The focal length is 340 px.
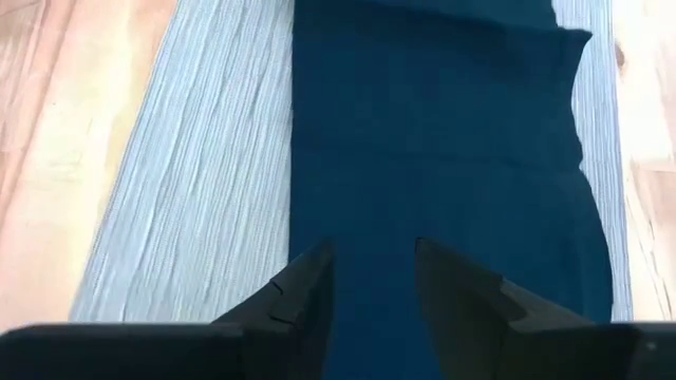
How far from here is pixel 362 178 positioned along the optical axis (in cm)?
22.2

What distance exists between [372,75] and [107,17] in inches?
6.74

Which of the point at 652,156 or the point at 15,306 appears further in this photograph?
the point at 652,156

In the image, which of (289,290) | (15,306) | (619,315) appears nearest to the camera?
(289,290)

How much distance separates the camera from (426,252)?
0.093 meters

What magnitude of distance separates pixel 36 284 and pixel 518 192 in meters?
0.295

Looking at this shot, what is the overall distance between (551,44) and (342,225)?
9.73 inches

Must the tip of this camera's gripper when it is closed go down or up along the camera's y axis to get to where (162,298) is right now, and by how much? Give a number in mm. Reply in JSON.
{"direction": "down", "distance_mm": 39}

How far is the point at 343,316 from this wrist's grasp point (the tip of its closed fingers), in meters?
0.105

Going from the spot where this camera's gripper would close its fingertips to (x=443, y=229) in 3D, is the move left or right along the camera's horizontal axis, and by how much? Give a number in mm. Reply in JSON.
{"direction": "right", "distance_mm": 58}

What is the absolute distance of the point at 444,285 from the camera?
0.081 metres

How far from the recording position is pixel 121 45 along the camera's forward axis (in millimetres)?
206

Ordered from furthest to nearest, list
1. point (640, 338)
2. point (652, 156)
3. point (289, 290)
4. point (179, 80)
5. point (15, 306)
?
point (652, 156)
point (179, 80)
point (15, 306)
point (289, 290)
point (640, 338)

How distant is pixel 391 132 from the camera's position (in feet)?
0.766

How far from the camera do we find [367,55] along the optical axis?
245mm

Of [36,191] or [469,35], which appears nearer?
[36,191]

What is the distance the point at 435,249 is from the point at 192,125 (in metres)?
0.171

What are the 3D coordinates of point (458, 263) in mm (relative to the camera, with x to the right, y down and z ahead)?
(29, 17, 83)

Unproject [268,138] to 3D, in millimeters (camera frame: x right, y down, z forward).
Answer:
(-45, -33, 216)

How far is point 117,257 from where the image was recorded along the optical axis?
18.1 cm

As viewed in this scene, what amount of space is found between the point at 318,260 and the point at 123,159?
0.536 ft

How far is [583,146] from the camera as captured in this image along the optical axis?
280mm

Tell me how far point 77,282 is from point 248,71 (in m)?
0.154

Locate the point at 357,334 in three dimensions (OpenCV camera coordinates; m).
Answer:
(0.011, 0.083, 0.198)

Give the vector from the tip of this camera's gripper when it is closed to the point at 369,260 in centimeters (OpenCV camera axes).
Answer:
(0.8, 2.4, 10.1)

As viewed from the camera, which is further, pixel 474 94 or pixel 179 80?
pixel 474 94

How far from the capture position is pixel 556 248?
0.804ft
